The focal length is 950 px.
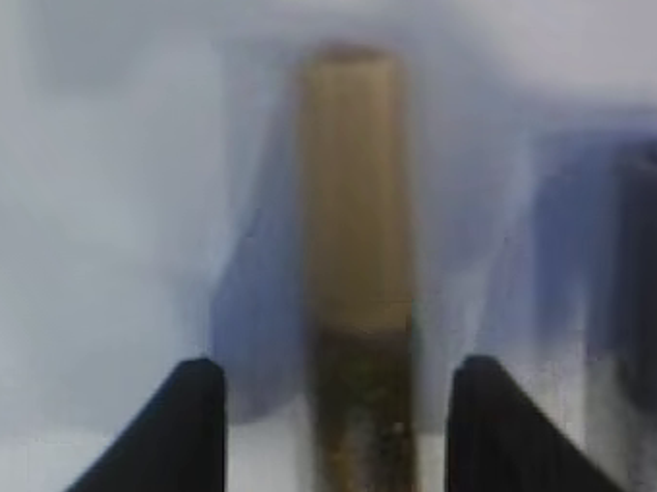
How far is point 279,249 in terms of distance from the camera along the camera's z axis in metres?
0.12

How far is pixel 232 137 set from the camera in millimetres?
114

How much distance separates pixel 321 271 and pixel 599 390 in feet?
0.14

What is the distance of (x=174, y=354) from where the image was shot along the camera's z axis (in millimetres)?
126

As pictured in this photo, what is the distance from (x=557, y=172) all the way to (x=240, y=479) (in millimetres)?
60

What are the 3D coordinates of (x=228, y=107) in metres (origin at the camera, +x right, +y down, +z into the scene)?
(-0.012, -0.017, 0.112)

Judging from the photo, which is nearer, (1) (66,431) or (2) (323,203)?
(2) (323,203)

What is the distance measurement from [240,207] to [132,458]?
36mm

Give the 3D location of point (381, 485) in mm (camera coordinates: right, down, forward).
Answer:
(7, 30, 121)

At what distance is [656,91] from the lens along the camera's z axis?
11.4cm

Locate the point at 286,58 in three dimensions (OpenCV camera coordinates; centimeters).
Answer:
(-0.5, -2.2, 11.0)

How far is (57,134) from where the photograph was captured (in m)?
0.11

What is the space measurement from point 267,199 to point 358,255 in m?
0.01

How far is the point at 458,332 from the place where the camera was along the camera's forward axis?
0.413ft

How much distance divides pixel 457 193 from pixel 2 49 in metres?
0.06

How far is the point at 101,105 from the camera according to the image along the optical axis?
0.11m

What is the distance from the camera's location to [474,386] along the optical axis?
0.11 meters

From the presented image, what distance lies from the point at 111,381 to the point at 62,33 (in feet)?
0.15

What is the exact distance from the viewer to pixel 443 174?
0.383ft
